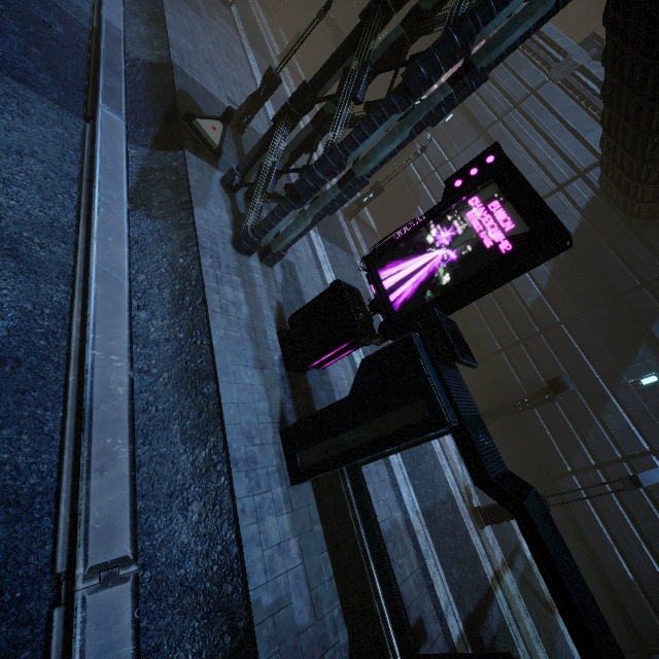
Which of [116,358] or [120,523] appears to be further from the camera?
[116,358]

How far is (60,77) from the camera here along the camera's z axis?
866cm

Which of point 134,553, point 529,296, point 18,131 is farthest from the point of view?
point 529,296

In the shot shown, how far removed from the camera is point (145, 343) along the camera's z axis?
6566 mm

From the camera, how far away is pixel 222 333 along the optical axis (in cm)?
702

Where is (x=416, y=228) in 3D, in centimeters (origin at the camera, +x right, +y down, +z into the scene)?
(176, -205, 666)

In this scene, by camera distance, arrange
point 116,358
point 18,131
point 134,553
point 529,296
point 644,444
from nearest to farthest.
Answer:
point 134,553
point 116,358
point 18,131
point 644,444
point 529,296

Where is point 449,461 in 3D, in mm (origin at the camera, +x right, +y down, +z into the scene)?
(4596, 5070, 12625)

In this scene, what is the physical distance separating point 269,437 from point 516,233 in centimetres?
584

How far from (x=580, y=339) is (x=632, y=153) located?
24.7 ft

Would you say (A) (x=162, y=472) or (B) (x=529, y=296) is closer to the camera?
(A) (x=162, y=472)

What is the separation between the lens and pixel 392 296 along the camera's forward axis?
266 inches

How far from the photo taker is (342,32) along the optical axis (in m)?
25.8

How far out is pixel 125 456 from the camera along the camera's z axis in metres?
4.82

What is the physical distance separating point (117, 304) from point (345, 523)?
20.5ft

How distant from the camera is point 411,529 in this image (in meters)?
8.64

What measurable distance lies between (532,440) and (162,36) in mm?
22821

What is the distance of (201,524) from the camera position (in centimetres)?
532

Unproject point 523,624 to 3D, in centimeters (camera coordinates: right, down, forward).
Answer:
(629, 955, 1067)

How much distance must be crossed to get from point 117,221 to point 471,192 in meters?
7.07

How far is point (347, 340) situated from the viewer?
7.02 m

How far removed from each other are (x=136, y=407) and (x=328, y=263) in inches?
362

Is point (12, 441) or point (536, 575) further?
point (536, 575)
